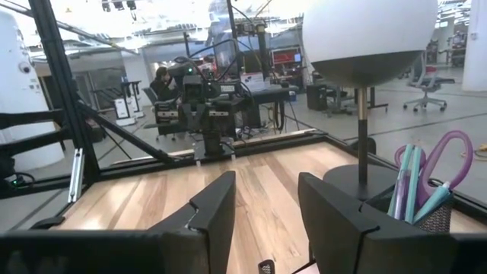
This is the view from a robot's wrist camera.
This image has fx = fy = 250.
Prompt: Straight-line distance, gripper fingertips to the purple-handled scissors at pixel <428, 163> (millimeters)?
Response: The gap is 273 mm.

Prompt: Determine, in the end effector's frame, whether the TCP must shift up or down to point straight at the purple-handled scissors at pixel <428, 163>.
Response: It's down in the gripper's frame.

